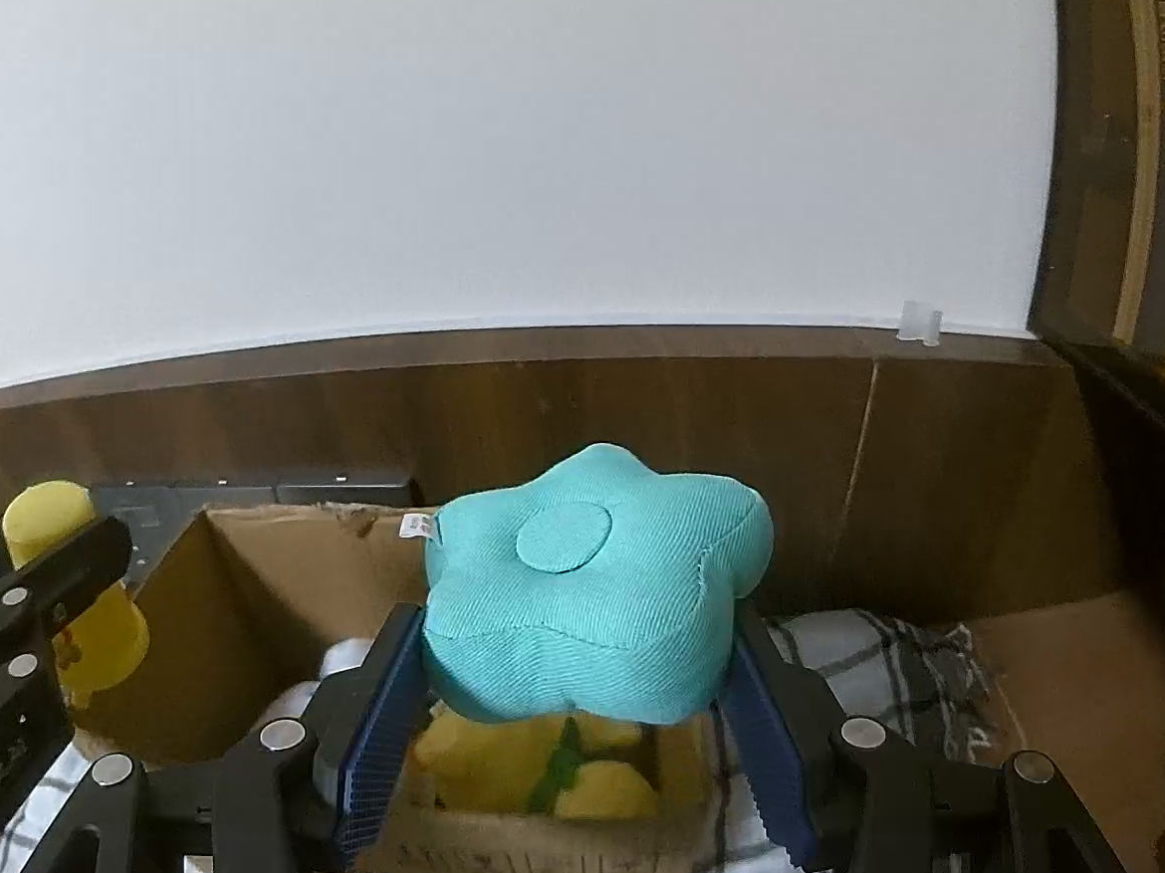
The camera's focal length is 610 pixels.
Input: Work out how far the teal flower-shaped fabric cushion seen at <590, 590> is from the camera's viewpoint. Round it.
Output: Approximately 10 centimetres
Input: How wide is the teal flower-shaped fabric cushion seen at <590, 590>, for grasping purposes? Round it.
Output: Approximately 7 centimetres
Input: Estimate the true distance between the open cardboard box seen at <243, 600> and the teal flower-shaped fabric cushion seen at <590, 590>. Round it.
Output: Approximately 27 centimetres
